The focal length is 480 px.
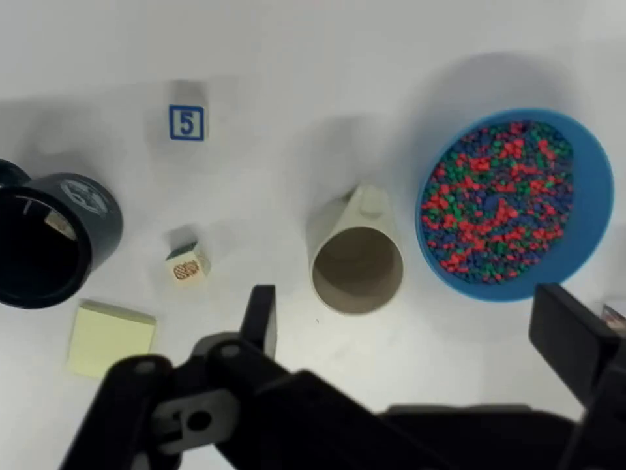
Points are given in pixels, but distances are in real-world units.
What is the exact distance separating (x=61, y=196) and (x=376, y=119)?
0.278 m

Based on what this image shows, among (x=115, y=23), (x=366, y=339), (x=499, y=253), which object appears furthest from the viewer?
(x=366, y=339)

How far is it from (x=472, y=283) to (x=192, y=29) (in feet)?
1.117

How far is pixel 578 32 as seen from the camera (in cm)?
43.2

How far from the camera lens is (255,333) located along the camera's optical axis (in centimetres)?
12.7

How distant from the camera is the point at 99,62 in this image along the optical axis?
0.422 m

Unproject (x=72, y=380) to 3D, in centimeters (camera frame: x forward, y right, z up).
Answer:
(52.0, -26.0, -15.8)

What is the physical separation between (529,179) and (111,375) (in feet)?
1.368

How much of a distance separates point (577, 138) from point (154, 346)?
1.491ft

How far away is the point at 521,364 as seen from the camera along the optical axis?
21.31 inches

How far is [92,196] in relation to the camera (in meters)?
0.421

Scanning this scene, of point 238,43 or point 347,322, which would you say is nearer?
point 238,43

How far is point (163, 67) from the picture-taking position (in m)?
0.426

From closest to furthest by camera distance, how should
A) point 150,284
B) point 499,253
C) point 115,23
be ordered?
point 115,23 < point 499,253 < point 150,284

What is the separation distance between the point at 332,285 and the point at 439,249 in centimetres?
10.2

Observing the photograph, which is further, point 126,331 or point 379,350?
point 379,350

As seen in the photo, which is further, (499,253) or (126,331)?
(126,331)

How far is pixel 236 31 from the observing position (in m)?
0.419

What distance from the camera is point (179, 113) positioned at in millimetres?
408

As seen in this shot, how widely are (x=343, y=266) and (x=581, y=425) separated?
402mm

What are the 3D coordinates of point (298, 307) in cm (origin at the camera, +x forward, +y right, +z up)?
(50.4, -1.5, -7.7)

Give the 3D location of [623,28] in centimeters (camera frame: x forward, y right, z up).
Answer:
(43.3, 28.1, 18.7)

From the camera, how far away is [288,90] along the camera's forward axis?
43.7 centimetres
